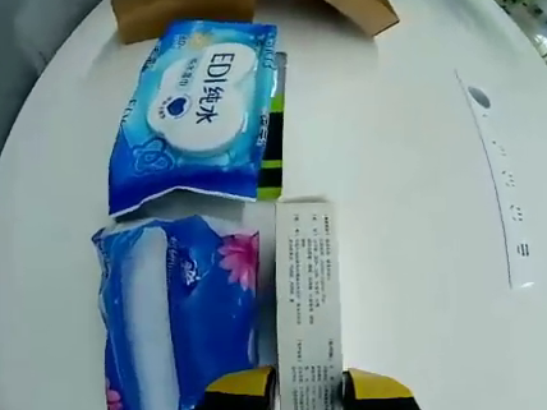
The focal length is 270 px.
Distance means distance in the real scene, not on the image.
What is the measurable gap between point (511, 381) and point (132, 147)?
0.391 metres

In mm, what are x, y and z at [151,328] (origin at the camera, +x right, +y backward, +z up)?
(-55, -101, -52)

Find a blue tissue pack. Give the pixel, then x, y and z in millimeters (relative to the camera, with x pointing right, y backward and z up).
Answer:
(175, 317), at (-44, -106, -48)

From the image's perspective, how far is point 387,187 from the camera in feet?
0.659

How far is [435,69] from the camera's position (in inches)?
10.69

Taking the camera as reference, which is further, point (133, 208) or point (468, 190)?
point (468, 190)

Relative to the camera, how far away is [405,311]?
0.167 meters

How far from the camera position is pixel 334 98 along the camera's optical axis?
22.8cm

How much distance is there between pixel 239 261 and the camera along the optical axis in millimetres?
133

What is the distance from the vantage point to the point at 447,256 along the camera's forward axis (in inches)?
7.28

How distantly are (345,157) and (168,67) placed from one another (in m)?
0.164

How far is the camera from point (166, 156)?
0.518 ft

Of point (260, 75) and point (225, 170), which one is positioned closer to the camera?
point (225, 170)

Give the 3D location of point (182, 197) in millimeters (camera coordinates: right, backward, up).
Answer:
(-65, -184, 7)

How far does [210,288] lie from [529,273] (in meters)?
0.314

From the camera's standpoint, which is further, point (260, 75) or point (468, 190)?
point (468, 190)

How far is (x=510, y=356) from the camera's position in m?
0.154

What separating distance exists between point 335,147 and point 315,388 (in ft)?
0.567

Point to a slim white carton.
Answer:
(311, 323)
